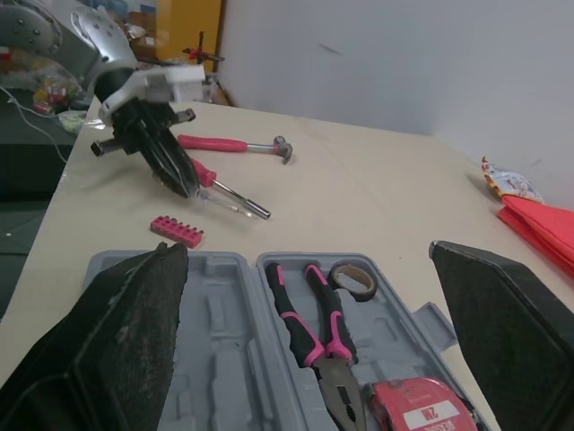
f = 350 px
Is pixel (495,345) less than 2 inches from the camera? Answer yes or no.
No
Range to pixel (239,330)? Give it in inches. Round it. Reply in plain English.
In this image, the depth of pixel (239,330) is roughly 10 inches.
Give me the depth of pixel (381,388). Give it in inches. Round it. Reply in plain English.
Pixel (381,388) has a depth from the camera of 9 inches.
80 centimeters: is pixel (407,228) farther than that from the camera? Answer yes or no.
No
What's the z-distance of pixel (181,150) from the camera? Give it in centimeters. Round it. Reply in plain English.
From the lens, pixel (181,150) is about 36 centimeters away.
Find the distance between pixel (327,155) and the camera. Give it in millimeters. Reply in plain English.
Pixel (327,155) has a depth from the camera of 610 millimeters.
